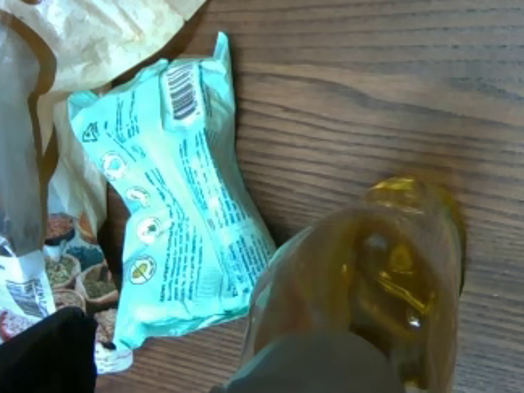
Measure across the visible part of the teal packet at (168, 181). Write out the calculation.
True size: about 11.3 cm
Opposite edges: (143, 70), (202, 327)
Apparent size = sqrt((202 - 143)^2 + (327 - 70)^2) = 264 px
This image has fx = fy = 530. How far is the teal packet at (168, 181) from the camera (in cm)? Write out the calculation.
Depth = focal length * true size / apparent size = 530 * 11.3 / 264 = 22.7 cm
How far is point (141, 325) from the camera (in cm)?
21.4
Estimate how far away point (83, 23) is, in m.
0.210
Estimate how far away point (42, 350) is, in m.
0.079
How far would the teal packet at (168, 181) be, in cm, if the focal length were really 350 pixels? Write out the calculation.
Depth = focal length * true size / apparent size = 350 * 11.3 / 264 = 15.0 cm
